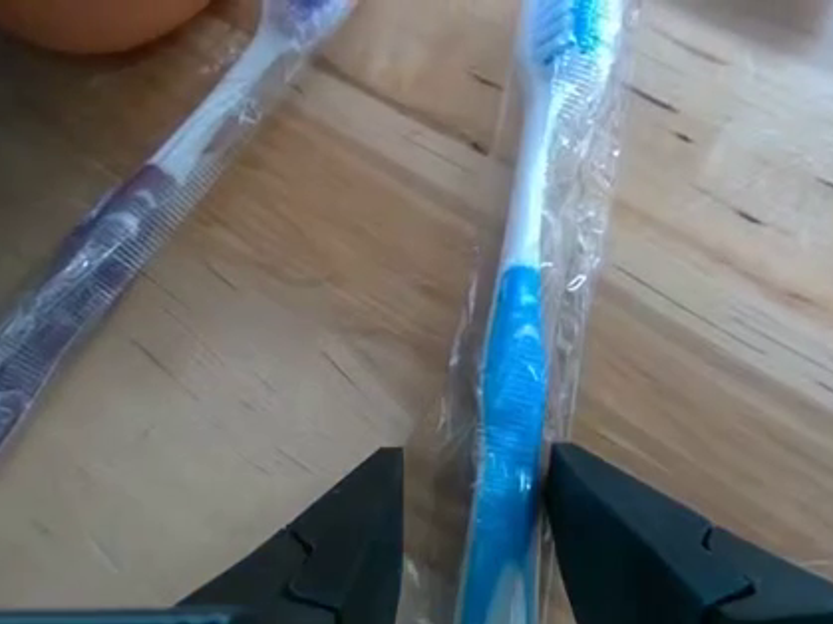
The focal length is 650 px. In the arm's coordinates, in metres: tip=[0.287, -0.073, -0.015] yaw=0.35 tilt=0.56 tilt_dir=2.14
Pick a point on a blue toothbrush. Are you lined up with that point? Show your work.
Blue toothbrush: pixel (517, 344)
Going straight down, the gripper lands at: (489, 467)
Error right in the picture ≈ 0.006 m
Error up in the picture ≈ 0.019 m
Picture right, in the arm's axes = (cos(yaw), sin(yaw)) = (cos(0.35), sin(0.35)) = (0.939, 0.343)
Picture up, in the arm's axes = (-sin(yaw), cos(yaw)) = (-0.343, 0.939)
Move = error right × picture right + error up × picture up = 0.006 × (0.939, 0.343) + 0.019 × (-0.343, 0.939) = (-0.001, 0.020) m
Target = tip + move = (0.287, -0.073) + (-0.001, 0.020) = (0.286, -0.053) m
Distance to move = √((-0.001)² + 0.020²) = 0.02002 m
Lined up (within 0.02 m)? 0.02002 ≥ 0.02, so no
